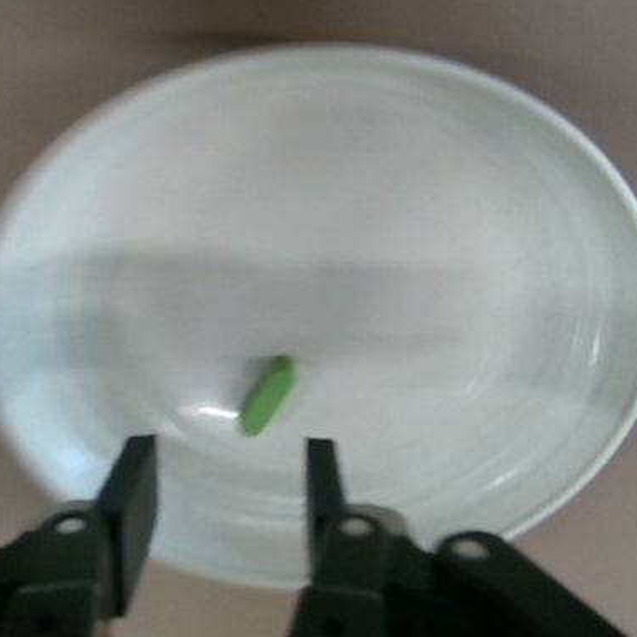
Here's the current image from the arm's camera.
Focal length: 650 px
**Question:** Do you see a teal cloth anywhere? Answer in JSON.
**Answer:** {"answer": false}

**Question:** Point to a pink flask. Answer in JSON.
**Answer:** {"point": null}

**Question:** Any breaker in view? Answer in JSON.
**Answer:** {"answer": false}

